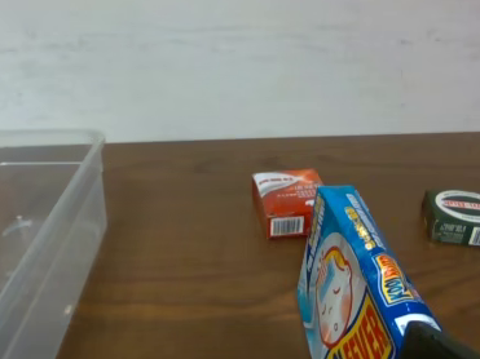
**Question:** How far is the fingertip position from the box seen at (285, 187)?
[1] 343 mm [2] 720 mm [3] 1514 mm [4] 3184 mm
**Answer:** [1]

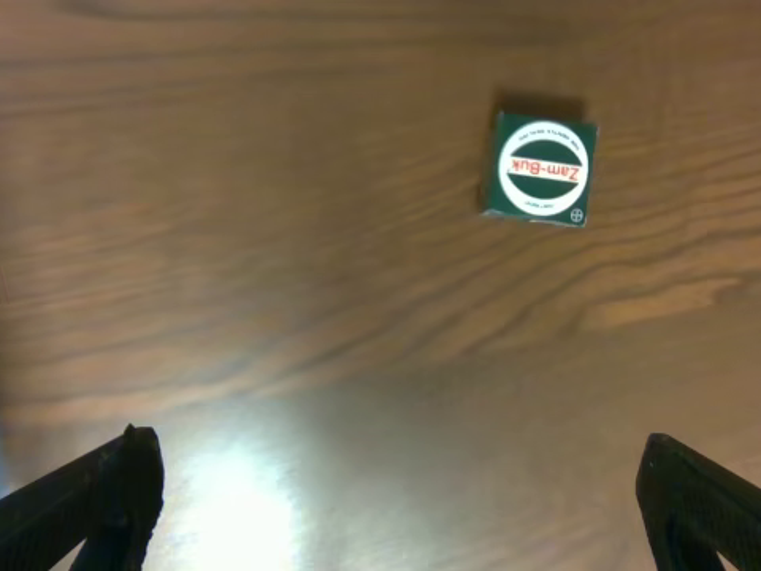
**Question:** How far is the fingertip position from the box seen at (538, 180)?
[1] 249 mm [2] 123 mm
**Answer:** [1]

